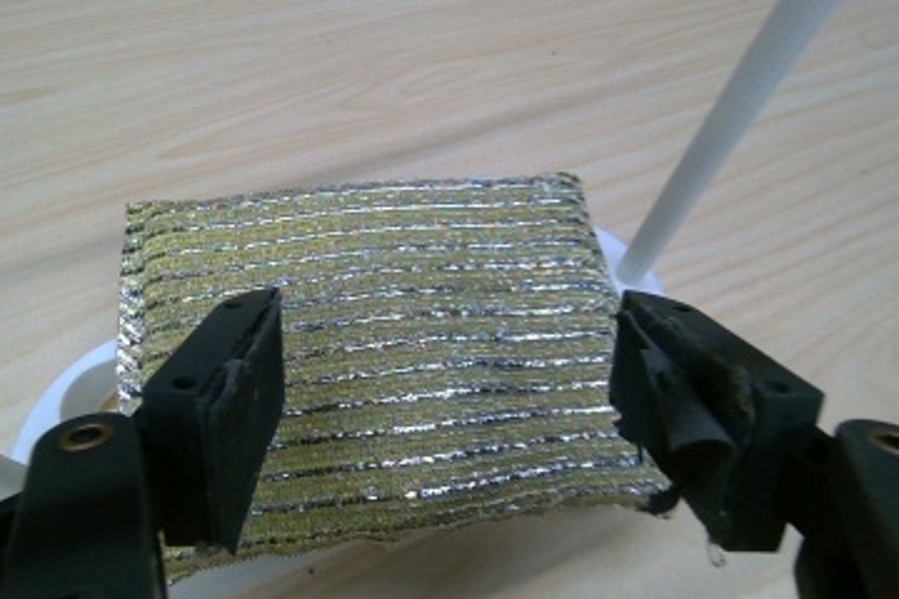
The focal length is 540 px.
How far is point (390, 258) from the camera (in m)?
0.13
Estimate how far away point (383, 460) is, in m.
0.11
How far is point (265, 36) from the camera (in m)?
0.24
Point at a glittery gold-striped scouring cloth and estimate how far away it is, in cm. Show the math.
Pixel: (440, 278)
Edge pixels: (368, 186), (397, 534)
Size in the image = √((397 - 368)² + (534 - 186)²) = 349 px
Physical size ≈ 8.3 cm
Depth = focal length × physical size / size in the image = 540 × 8.3 / 349 = 12.8 cm
